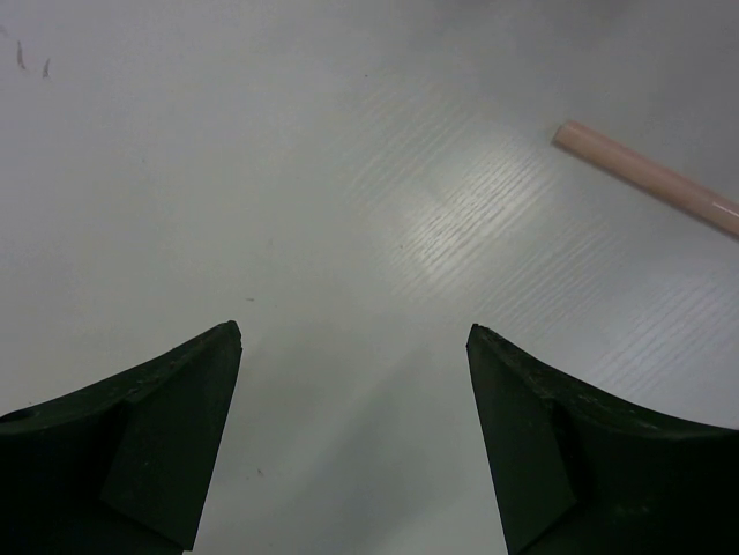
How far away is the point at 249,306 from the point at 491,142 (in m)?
0.161

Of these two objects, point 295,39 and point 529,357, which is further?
point 295,39

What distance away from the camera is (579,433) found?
6.9 cm

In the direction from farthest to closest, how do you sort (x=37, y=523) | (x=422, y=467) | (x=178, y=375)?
(x=422, y=467) > (x=178, y=375) > (x=37, y=523)

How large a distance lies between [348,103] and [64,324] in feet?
0.660

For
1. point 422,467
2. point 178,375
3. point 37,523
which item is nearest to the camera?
point 37,523

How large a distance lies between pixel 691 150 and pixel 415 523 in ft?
0.824

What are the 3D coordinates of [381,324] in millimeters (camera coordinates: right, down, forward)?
(4, 25, 245)

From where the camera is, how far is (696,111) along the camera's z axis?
24.7cm

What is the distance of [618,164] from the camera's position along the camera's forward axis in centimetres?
24.3

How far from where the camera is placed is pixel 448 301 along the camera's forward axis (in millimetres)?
245

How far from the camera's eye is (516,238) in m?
0.246

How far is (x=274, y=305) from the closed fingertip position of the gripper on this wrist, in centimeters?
10.9

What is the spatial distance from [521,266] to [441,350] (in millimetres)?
63

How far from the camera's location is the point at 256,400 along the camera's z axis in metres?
0.245

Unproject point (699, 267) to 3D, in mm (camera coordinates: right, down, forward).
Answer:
(176, -6, 242)

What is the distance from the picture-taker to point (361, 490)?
0.788 ft

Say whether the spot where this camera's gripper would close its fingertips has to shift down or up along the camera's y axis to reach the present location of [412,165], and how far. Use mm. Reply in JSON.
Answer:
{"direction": "up", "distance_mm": 80}

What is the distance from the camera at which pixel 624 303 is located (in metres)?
0.242

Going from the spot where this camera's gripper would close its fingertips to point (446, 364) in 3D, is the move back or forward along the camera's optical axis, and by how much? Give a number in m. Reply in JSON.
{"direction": "forward", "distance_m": 0.094}

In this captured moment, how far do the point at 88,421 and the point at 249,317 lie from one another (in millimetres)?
176

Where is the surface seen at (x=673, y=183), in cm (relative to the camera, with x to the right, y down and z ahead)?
(16.1, -5.1, 24.0)

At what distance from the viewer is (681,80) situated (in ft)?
0.815

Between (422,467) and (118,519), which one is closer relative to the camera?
(118,519)

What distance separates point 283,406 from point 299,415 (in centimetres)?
1.0

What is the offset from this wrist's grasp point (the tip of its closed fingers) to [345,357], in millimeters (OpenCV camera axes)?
(-8, 24, 95)
